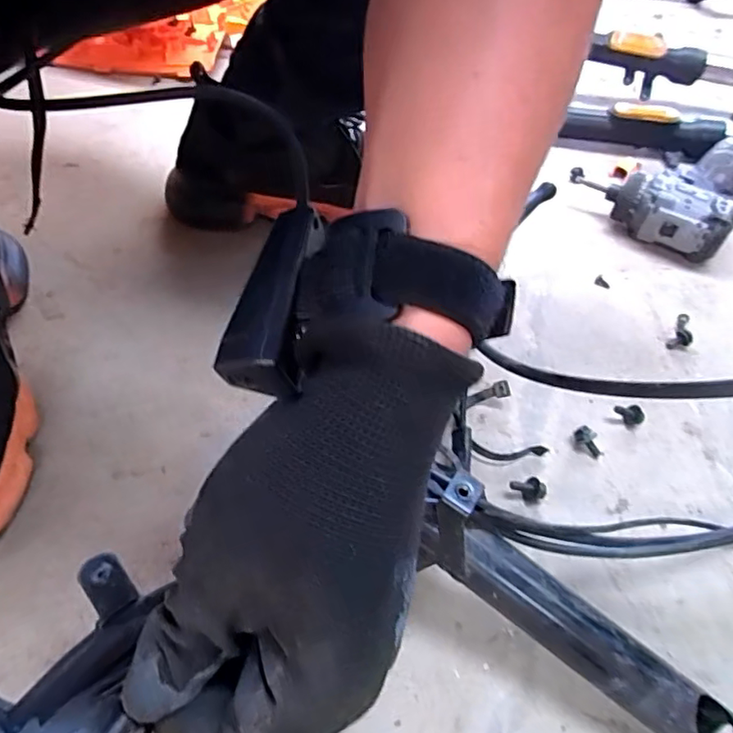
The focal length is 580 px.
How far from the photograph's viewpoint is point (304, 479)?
0.155 m

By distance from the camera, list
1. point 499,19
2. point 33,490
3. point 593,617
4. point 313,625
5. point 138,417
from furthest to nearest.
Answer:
point 138,417 → point 33,490 → point 593,617 → point 499,19 → point 313,625

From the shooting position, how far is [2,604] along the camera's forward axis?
294mm

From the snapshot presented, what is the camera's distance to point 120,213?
53.3 cm

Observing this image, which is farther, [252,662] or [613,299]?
[613,299]

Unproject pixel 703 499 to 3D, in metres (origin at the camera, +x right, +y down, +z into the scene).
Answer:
(0.220, 0.087, 0.377)

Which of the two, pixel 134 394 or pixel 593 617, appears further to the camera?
pixel 134 394

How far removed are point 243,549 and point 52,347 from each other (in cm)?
32.8

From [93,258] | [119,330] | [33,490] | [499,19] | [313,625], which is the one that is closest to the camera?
[313,625]

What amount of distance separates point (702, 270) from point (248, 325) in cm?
49.7

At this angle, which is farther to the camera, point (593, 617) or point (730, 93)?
point (730, 93)

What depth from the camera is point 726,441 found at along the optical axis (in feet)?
1.365

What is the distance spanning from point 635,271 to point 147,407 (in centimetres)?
43.7

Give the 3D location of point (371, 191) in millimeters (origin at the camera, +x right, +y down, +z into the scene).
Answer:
(1, -56, 186)

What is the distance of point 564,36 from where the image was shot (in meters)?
0.182

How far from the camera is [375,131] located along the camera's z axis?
7.49 inches

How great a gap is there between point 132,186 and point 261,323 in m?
0.443

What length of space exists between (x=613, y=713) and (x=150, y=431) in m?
0.303

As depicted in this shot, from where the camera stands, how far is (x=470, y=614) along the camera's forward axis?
0.311 meters

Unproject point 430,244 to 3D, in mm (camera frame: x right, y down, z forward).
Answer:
(19, -36, 171)

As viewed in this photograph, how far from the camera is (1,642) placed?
282 millimetres

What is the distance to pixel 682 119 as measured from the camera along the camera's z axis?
66.8cm

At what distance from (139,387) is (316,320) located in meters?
0.253
